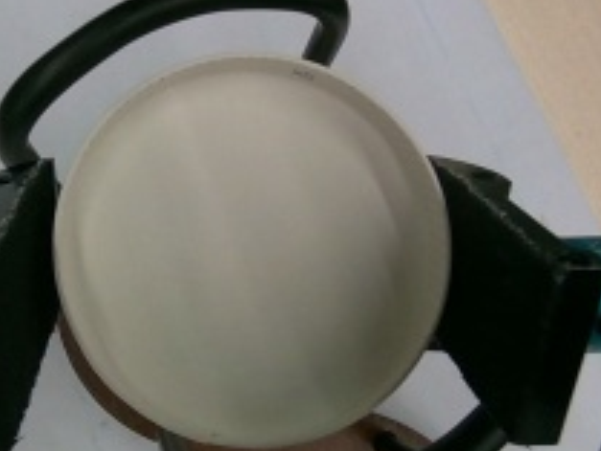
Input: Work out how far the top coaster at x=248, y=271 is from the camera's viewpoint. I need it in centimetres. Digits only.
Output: 9.4
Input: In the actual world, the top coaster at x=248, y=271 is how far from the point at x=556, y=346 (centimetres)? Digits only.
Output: 4.2
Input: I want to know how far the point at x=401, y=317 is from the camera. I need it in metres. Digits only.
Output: 0.097
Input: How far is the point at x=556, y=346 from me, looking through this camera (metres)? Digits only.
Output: 0.085
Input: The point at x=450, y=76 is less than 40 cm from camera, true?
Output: Yes
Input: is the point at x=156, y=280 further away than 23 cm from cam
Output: No
